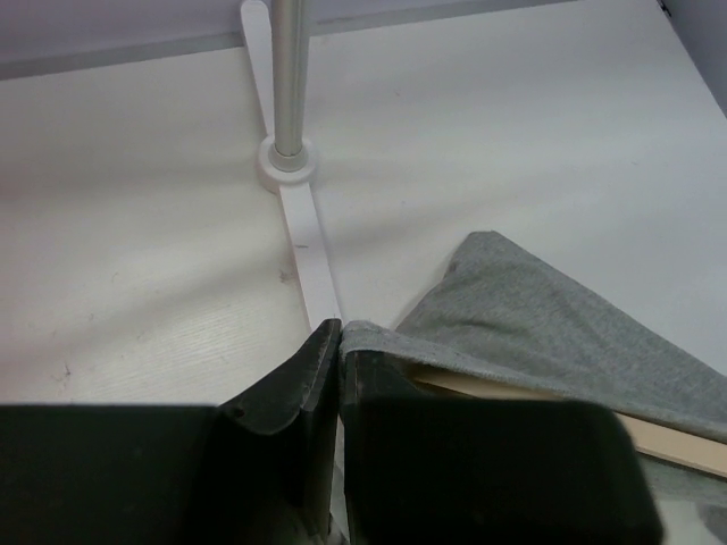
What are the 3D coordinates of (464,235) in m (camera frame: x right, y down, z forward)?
(0.108, -0.045, 0.456)

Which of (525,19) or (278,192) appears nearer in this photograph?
(278,192)

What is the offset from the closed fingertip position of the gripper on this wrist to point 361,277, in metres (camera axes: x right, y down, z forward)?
(0.008, -0.019, 0.274)

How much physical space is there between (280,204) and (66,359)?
0.222 metres

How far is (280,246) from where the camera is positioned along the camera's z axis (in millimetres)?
416

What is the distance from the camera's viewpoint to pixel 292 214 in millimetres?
407

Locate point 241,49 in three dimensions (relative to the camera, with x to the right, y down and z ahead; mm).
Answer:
(-125, -244, 468)

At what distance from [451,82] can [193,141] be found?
0.294 m

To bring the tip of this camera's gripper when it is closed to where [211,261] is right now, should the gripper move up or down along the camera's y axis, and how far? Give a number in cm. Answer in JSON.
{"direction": "up", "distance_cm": 3.3}

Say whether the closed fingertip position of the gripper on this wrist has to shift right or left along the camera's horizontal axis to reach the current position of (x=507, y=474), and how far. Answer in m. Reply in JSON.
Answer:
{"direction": "right", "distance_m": 0.016}

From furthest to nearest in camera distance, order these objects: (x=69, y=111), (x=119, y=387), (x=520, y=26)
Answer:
(x=520, y=26) → (x=69, y=111) → (x=119, y=387)

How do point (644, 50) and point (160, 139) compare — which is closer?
point (160, 139)

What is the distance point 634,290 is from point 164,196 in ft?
1.615

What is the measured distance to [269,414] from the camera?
0.239 ft

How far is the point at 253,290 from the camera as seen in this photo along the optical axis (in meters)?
0.400

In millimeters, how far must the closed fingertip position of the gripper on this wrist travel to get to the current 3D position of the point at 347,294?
266

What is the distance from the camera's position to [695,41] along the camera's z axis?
63.2 cm

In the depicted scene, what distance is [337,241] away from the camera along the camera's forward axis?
0.429 metres

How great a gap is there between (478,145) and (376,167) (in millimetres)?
123

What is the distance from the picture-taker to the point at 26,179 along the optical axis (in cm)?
38.9

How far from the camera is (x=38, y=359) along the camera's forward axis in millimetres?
352

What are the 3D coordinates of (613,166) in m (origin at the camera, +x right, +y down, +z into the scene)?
(0.302, -0.134, 0.521)

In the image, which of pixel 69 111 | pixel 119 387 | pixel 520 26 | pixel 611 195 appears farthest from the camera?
pixel 520 26

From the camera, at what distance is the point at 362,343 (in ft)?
0.394

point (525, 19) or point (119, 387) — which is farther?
point (525, 19)

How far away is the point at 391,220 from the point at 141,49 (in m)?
0.311

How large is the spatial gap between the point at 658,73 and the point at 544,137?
22.1 cm
